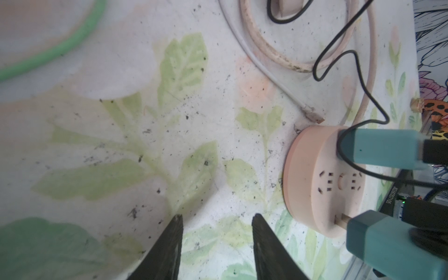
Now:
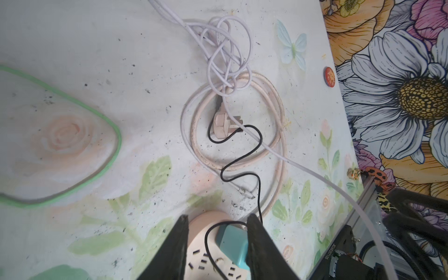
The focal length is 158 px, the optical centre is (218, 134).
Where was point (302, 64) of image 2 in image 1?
out of view
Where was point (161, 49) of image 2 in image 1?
out of view
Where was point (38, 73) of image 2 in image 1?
out of view
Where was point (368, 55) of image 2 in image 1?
out of view
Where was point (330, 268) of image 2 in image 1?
[395, 213]
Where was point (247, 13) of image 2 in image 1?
out of view
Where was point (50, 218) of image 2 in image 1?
out of view
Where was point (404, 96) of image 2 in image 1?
out of view
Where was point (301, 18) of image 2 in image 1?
out of view
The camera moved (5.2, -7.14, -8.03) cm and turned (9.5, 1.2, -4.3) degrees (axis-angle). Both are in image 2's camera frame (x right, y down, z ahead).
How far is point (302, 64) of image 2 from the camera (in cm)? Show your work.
Match in image 1: out of view, so can't triangulate
Depth ≈ 35.4 cm
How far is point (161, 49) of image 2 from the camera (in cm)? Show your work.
Match in image 1: out of view, so can't triangulate
Depth ≈ 20.1 cm
